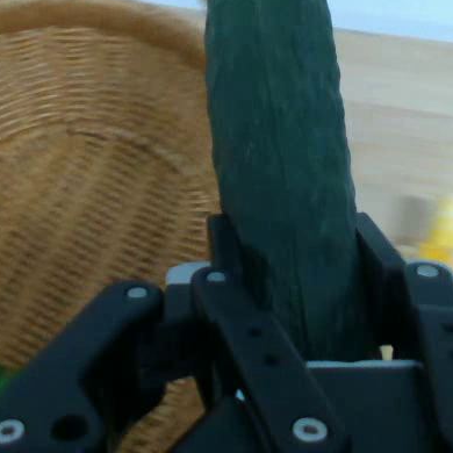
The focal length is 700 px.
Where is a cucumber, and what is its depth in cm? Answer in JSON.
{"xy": [282, 157], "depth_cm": 16.1}
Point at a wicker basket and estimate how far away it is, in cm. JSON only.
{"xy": [8, 162], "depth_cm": 40.0}
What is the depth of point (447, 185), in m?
0.376
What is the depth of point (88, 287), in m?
0.371
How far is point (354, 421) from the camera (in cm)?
10.4
